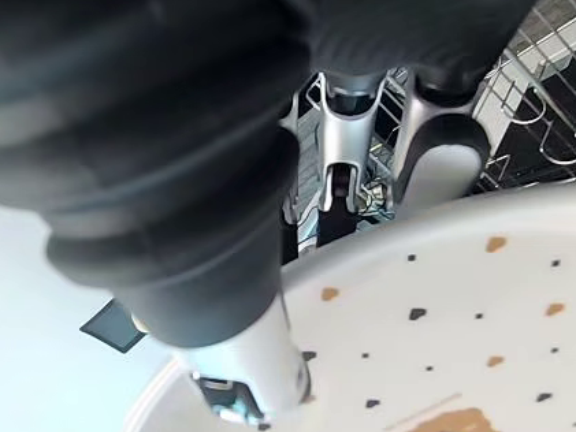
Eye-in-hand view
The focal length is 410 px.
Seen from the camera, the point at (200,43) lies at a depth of 5.0 centimetres.
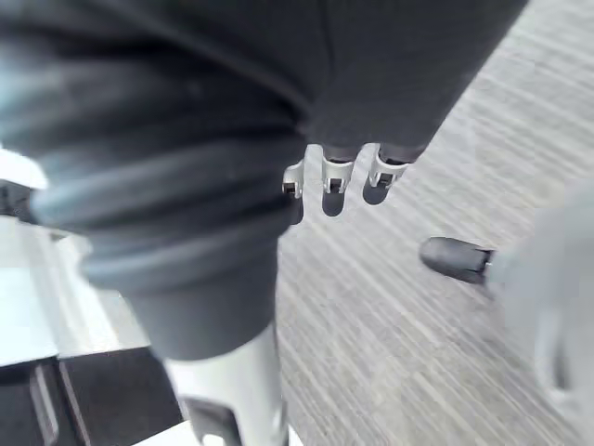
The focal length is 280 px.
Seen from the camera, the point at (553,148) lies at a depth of 48.2 centimetres.
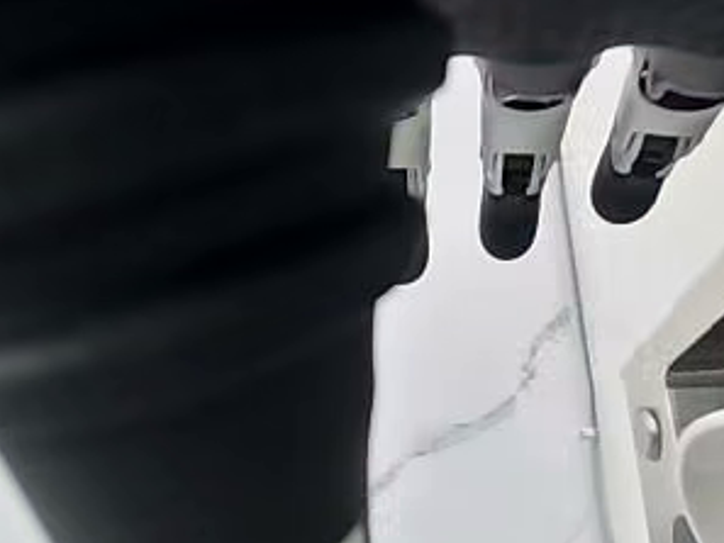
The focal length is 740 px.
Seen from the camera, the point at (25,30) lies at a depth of 4.8 centimetres.
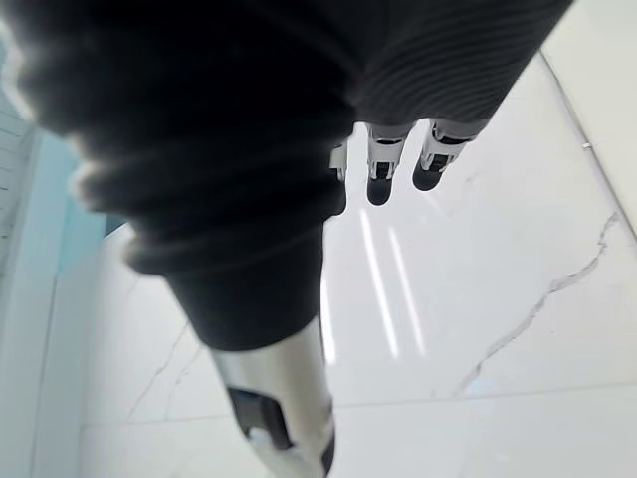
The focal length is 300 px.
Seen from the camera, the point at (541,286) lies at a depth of 50.3 centimetres.
